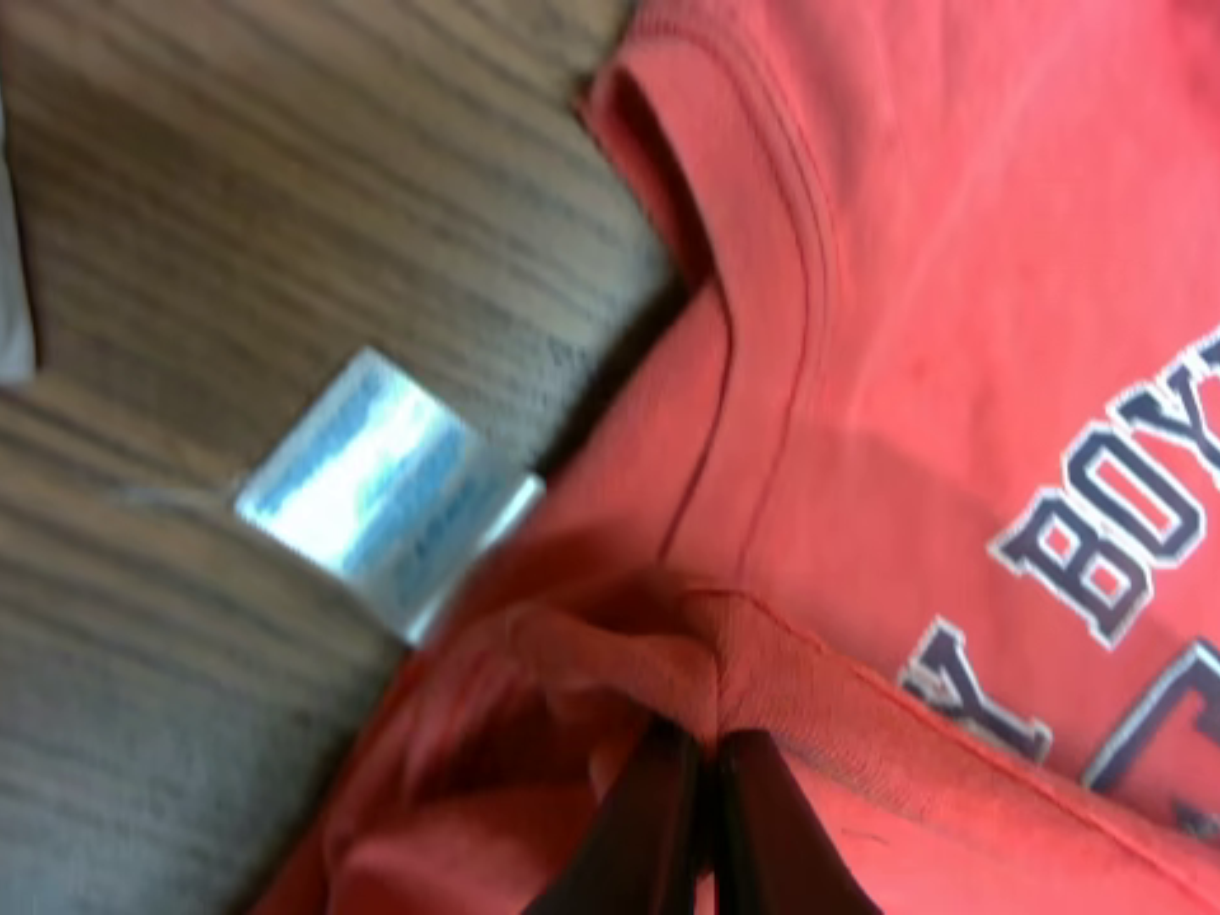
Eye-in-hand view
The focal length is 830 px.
**Question:** teleop here, will the white tag at (x=385, y=491) fit between the pads at 7 cm open? Yes or no?
**Answer:** Yes.

**Question:** Compare the depth of the white tag at (x=385, y=491) and the red cloth at (x=1056, y=440). Which is farther? Tell me briefly.
**Answer:** That would be the red cloth.

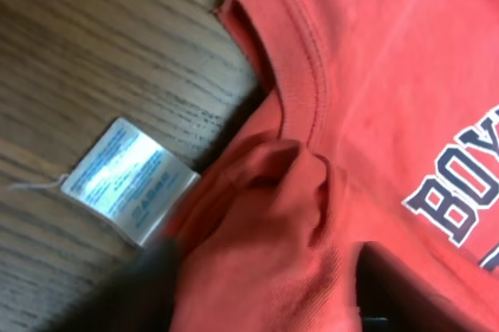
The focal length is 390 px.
**Question:** Compare the depth of the red cloth at (x=438, y=25) and the white tag at (x=130, y=178). Which is farther? Tell me briefly.
**Answer:** That would be the red cloth.

